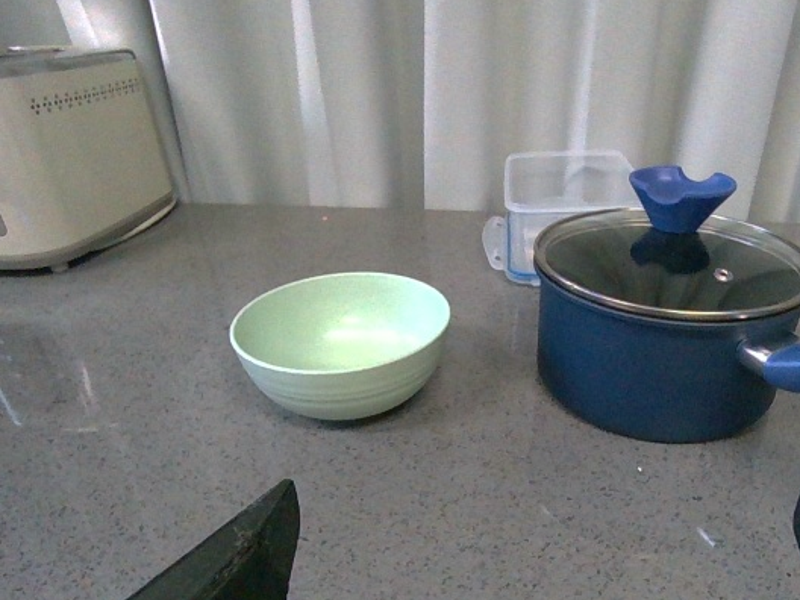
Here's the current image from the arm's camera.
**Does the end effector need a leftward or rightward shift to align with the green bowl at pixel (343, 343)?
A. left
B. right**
A

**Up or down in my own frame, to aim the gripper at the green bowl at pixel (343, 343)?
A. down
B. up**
A

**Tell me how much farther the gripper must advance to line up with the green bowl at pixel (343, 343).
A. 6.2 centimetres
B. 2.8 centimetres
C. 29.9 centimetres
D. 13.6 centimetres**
C

